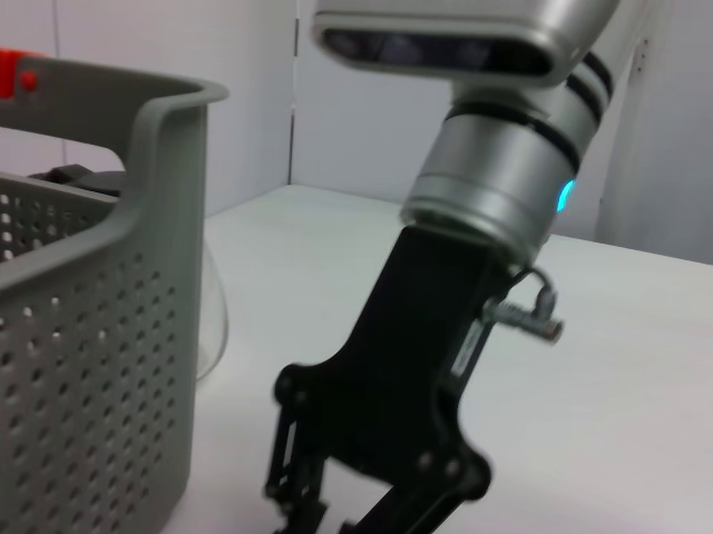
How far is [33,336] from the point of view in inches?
7.59

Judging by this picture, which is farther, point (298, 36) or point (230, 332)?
point (298, 36)

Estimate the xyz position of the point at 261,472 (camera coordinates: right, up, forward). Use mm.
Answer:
(-45, -102, 347)

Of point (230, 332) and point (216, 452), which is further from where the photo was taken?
point (230, 332)

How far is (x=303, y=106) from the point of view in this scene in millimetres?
852

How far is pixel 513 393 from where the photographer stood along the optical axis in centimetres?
43.8

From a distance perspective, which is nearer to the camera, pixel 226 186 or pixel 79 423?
pixel 79 423

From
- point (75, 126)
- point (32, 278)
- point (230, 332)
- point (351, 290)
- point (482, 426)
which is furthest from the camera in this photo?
point (351, 290)

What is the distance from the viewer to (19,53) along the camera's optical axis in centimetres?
32.2

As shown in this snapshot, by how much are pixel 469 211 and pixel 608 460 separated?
226 millimetres

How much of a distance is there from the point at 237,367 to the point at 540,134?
0.890 feet

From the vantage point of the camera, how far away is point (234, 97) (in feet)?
2.388

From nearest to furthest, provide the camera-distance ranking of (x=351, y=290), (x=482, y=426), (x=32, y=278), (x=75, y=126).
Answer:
1. (x=32, y=278)
2. (x=75, y=126)
3. (x=482, y=426)
4. (x=351, y=290)

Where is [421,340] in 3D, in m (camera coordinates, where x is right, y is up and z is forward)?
(0.024, -0.023, 0.227)

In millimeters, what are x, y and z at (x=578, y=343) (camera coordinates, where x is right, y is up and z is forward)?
(173, -54, 514)

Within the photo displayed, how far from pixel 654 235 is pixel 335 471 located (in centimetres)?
56.7

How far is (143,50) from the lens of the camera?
58.2 cm

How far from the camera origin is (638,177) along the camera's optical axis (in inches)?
29.87

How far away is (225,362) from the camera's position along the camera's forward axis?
1.459 ft

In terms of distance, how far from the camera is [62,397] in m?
0.211

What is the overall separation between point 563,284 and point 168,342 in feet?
1.475

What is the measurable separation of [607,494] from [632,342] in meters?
0.199

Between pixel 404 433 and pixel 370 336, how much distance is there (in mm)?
34
